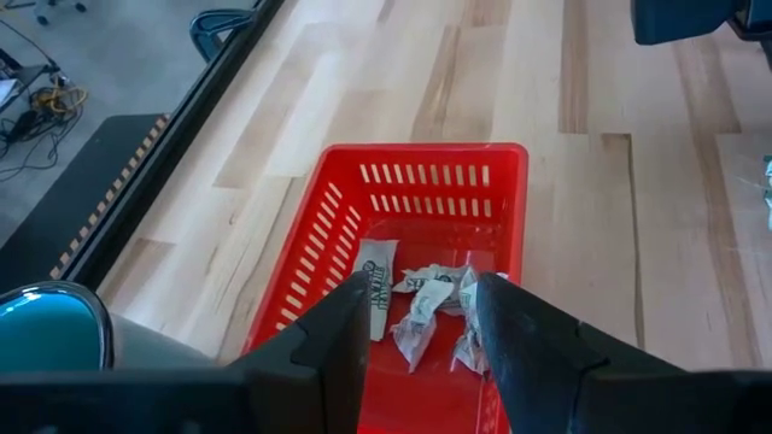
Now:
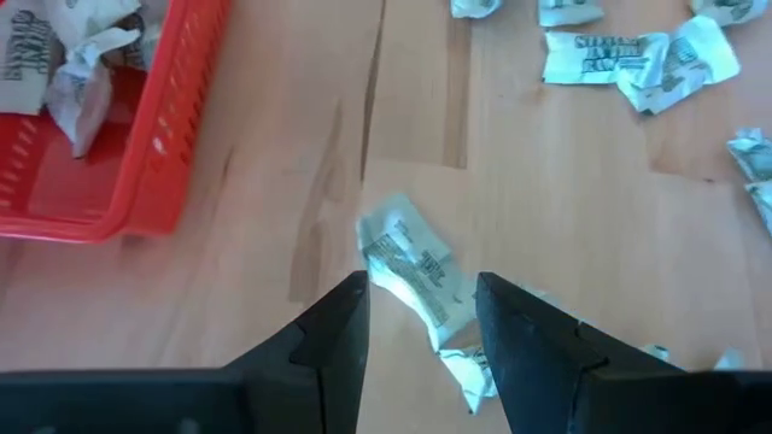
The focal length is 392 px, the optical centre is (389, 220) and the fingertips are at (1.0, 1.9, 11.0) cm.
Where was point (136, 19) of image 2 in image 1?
[450, 276]
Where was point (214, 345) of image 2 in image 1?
out of view
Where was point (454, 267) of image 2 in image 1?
out of view
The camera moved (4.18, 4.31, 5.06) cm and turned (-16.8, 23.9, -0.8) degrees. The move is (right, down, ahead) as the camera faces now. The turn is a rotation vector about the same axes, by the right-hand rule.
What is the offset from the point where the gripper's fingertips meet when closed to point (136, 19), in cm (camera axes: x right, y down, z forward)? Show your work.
Match in image 1: (450, 276)
Lens distortion: small
Without the rotation = (450, 276) rotated by (16.8, -23.9, 0.8) degrees = (282, 158)
Shift in x = 282 − 136 = 146 px
Pixels from centre = 282 − 389 = -107 px
Depth = (focal length × move right − pixels from centre × move ahead) ÷ shift = (392 × 4.18 − (-107) × 5.06) ÷ 146 = (1638.56 − (-541.42)) ÷ 146 = 2179.98 ÷ 146 = 14.9 cm
Right of the camera ≈ -9.7 cm
Down from the camera ≈ -7.8 cm
From the fingertips = (right, down, depth) − fingertips = (-9.7, -7.8, 14.9) − (1.0, 1.9, 11.0) = (-10.7, -9.7, 3.9) cm
Between the fingers? no
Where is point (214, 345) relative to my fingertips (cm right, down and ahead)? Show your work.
Match in image 1: out of view, so can't triangulate
Depth ≈ 14.0 cm
Right of the camera = (x − centre x) × depth ÷ focal length = (214 − 389) × 14.0 ÷ 392 = -6.2 cm
Down from the camera = (y − centre y) × depth ÷ focal length = (345 − 220) × 14.0 ÷ 392 = 4.5 cm
From the fingertips = (right, down, depth) − fingertips = (-6.2, 4.5, 14.0) − (1.0, 1.9, 11.0) = (-7.2, 2.6, 3.0) cm
Between the fingers? no
